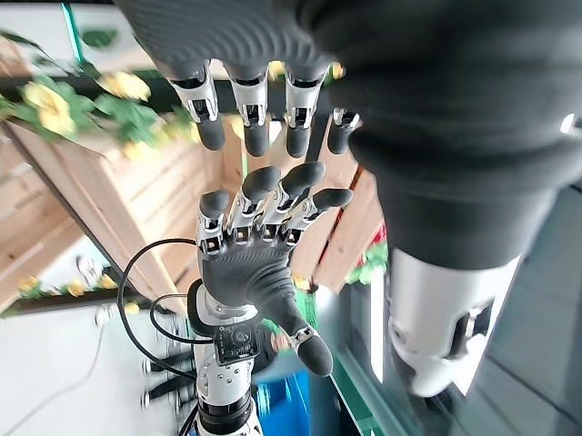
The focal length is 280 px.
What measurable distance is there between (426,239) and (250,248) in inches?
6.75

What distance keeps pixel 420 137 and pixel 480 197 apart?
0.017m

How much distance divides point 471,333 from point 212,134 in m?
0.165

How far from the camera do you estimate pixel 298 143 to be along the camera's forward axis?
0.186 meters

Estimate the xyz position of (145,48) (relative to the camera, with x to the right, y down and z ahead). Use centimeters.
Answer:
(-4.7, -5.9, 8.9)

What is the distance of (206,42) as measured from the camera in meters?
0.082

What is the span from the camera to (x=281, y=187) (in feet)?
0.648

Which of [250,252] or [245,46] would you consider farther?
[250,252]

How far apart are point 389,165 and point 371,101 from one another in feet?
0.047

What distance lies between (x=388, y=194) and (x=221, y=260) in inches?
6.93

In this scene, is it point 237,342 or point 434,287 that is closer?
point 434,287

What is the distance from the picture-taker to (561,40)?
0.043 metres

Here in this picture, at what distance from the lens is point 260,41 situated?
81 millimetres

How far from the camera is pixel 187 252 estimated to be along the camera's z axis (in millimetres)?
808

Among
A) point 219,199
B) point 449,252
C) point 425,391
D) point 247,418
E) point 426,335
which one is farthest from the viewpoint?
point 247,418

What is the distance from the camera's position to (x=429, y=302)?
0.274 ft

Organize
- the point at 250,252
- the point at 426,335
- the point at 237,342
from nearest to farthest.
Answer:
the point at 426,335
the point at 250,252
the point at 237,342

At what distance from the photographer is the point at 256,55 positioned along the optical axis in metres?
0.088

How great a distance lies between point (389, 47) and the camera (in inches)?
2.00

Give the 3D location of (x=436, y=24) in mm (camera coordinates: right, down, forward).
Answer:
(23, -35, 47)

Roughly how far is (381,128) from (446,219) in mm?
25

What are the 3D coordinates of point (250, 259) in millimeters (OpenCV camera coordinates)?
(-39, 20, 236)

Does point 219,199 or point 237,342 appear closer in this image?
point 219,199
